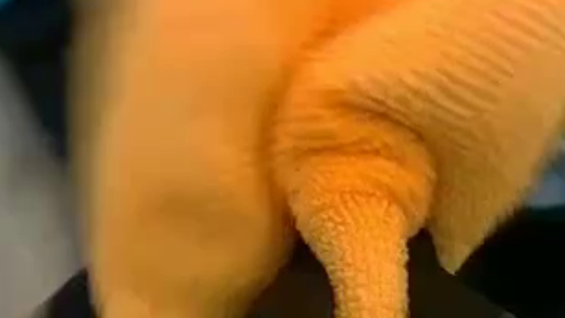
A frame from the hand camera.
The spot at pixel x=418, y=48 lies at roughly 8.9 centimetres from the camera.
The spot at pixel x=426, y=206 lies at roughly 9.2 centimetres from the camera.
The spot at pixel x=519, y=100 has a depth from the camera of 9.3 centimetres.
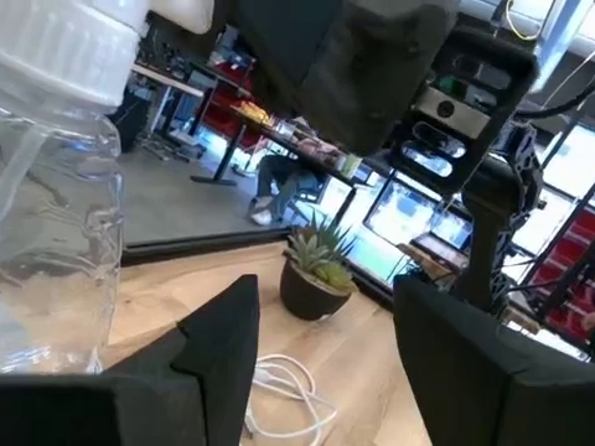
The spot at pixel x=179, y=405 lies at roughly 5.0 centimetres from the camera.
The spot at pixel x=301, y=332 lies at roughly 51.5 centimetres from the camera.
The spot at pixel x=181, y=213 has a depth from the camera of 281.6 centimetres.
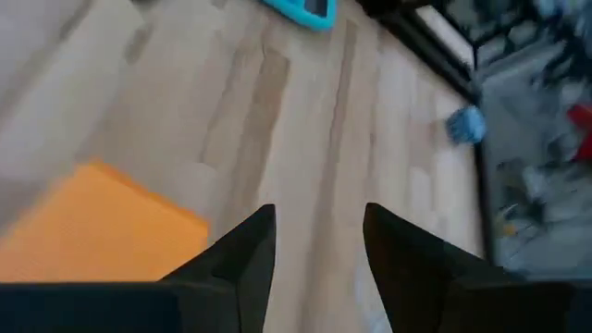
The spot at pixel x=45, y=102 lies at roughly 19.3 centimetres from the camera.
The spot at pixel x=272, y=54 lies at roughly 32.3 centimetres from the camera.
The spot at pixel x=154, y=214 has a depth from the camera of 19.2 centimetres.
